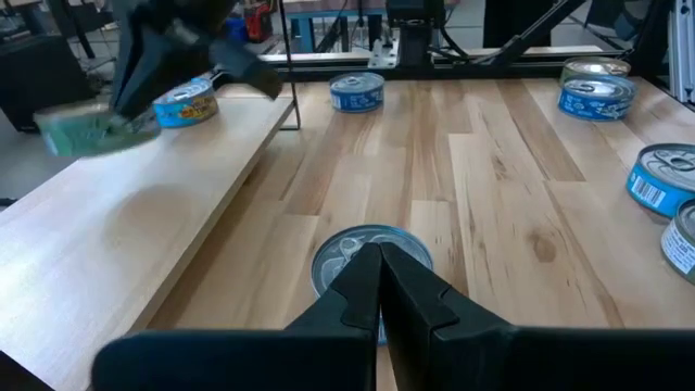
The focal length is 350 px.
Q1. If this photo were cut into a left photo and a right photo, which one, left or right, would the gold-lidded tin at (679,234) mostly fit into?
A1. Right.

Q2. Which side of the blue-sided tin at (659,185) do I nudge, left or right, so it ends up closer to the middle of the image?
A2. Right.

